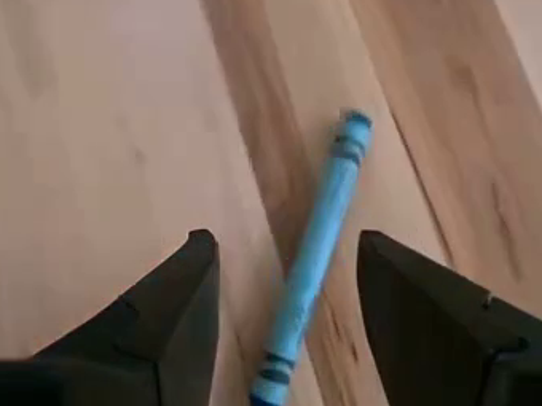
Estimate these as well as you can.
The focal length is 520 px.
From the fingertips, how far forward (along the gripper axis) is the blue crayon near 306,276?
About 0.022 m along the axis.

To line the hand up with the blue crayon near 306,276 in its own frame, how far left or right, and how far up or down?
The gripper should go 0.005 m to the right and 0.020 m down.

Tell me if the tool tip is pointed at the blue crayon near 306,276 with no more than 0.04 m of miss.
yes

